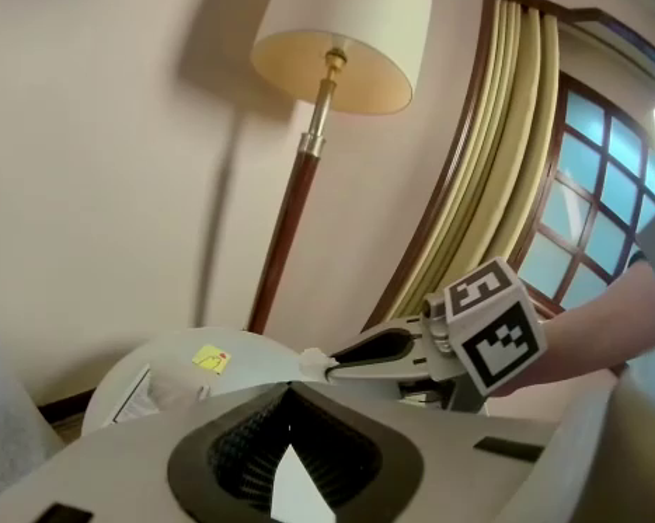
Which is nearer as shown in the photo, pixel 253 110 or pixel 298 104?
pixel 253 110

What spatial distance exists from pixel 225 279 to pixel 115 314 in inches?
18.36

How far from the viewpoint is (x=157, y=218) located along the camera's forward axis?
48.7cm

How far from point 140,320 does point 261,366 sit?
51.8 cm

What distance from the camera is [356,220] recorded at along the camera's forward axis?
840 millimetres

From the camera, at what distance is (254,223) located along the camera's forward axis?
0.873 meters

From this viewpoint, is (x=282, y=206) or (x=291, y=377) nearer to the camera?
(x=291, y=377)

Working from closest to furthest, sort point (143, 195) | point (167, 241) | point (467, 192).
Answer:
point (143, 195), point (167, 241), point (467, 192)

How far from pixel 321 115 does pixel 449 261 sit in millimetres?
643

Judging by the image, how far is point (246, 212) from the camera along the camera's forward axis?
0.802 m

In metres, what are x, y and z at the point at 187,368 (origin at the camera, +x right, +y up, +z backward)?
(-0.263, -0.206, -0.317)

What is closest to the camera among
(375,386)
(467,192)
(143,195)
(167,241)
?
(375,386)

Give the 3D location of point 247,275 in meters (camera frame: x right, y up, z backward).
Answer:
(-0.392, -0.067, -0.984)

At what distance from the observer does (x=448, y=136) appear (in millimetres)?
668

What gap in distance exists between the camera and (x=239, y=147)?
0.632 m

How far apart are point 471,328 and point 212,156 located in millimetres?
728

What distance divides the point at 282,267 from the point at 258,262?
17.25 inches

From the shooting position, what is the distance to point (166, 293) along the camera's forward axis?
0.611 meters

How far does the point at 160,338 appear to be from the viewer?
0.340m

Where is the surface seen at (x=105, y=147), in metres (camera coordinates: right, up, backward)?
(-0.485, 0.278, -0.289)

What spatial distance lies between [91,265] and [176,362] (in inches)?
14.95

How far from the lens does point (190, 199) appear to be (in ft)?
1.835

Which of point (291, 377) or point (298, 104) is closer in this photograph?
point (291, 377)
